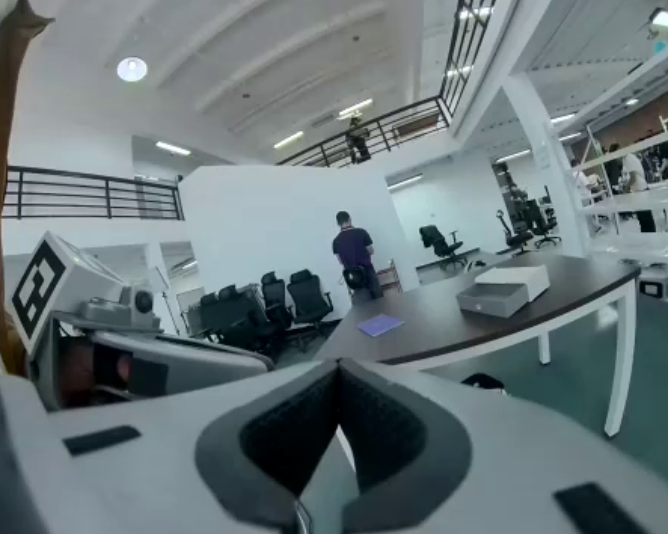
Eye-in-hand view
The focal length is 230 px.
**Of the two, the spot at (x=418, y=85) and the spot at (x=543, y=323), which is closest to the camera?**
spot at (x=543, y=323)

**Determine whether the spot at (x=177, y=127) or the spot at (x=311, y=177) is closer to the camera.**
spot at (x=311, y=177)

**Would the spot at (x=187, y=228) be more than 6 m from the camera in this shot? (yes/no)**
no

**If I'm looking through this camera, how far away is the spot at (x=264, y=82)? Measure in metres. Number only.**
5.08

**Give me the range from the camera to the spot at (x=231, y=138). Measure in metres. Number only.**
6.53

**Measure the spot at (x=543, y=323) to the spot at (x=264, y=82), straight line. Measure in metres. Number only.**
7.47

**What's the straight distance from the spot at (x=311, y=177) over to the spot at (x=231, y=138)? Measure in metres. Number only.**
5.11

